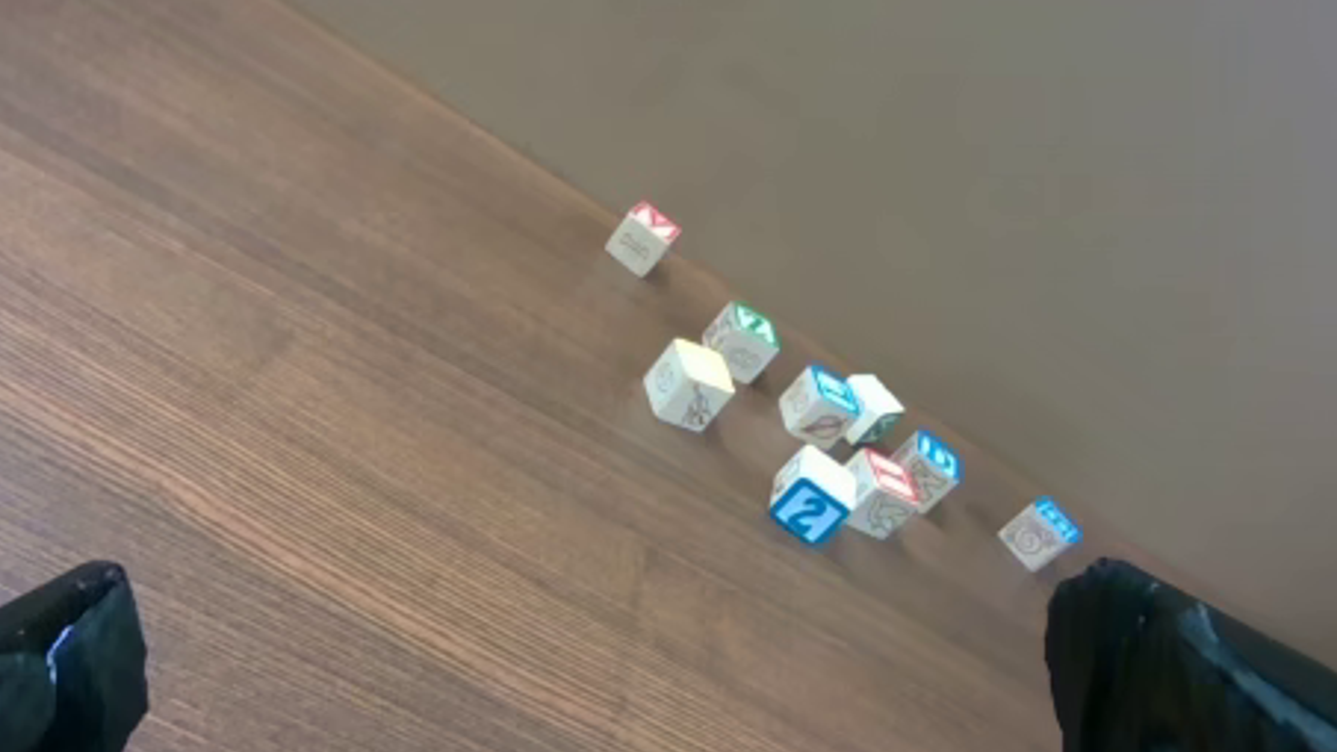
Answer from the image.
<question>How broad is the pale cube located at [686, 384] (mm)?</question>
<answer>about 37 mm</answer>
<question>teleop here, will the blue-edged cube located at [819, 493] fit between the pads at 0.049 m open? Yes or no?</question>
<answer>yes</answer>
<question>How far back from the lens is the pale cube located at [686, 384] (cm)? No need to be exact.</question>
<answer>about 46 cm</answer>
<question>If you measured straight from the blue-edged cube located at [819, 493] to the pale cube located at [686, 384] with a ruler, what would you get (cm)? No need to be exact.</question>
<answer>about 8 cm</answer>
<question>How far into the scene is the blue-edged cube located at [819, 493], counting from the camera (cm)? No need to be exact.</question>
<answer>about 45 cm</answer>
